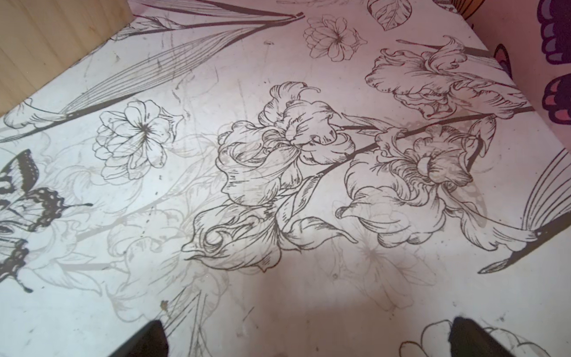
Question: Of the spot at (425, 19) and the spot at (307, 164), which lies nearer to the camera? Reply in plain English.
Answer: The spot at (307, 164) is closer to the camera.

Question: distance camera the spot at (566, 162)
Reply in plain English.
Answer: 187 mm.

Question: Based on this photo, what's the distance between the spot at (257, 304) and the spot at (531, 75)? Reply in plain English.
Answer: Just about 315 mm.

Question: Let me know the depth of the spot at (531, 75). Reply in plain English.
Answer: Looks like 264 mm.

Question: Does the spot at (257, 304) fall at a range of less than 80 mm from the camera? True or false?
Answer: false

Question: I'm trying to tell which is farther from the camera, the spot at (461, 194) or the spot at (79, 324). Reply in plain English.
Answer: It's the spot at (461, 194).

